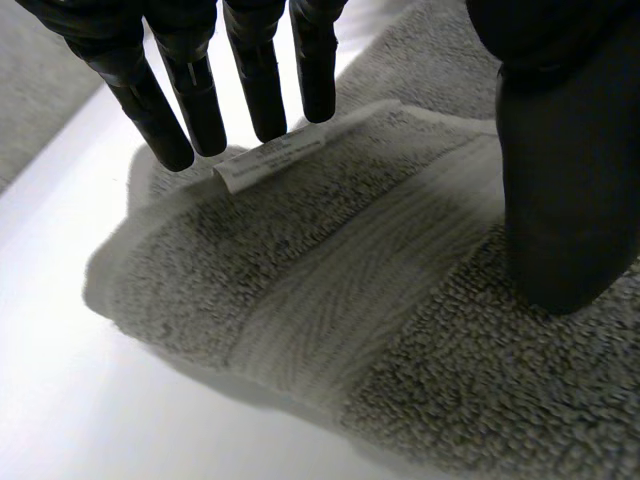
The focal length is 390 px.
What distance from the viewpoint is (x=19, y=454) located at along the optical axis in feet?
0.728

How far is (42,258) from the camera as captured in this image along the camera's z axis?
0.360 metres

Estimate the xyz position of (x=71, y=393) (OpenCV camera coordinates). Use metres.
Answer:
(-0.148, 0.089, 0.231)

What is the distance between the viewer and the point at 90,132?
1.651 ft

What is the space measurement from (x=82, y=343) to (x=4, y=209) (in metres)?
0.345

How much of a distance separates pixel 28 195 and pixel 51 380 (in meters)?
0.326

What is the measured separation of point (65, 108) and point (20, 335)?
40.3 centimetres

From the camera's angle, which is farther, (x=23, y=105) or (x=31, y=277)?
(x=23, y=105)

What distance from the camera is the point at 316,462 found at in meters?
0.146

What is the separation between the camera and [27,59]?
0.524 m

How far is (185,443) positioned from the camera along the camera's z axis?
0.579 ft

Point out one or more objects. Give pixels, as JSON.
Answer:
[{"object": "small white label", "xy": [275, 161]}]

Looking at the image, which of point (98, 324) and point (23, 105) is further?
point (23, 105)

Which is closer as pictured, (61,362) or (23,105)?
(61,362)

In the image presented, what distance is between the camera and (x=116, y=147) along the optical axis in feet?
1.432

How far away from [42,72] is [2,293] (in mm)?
349

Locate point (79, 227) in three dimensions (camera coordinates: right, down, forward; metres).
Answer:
(-0.225, -0.015, 0.363)

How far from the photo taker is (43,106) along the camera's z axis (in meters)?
0.545
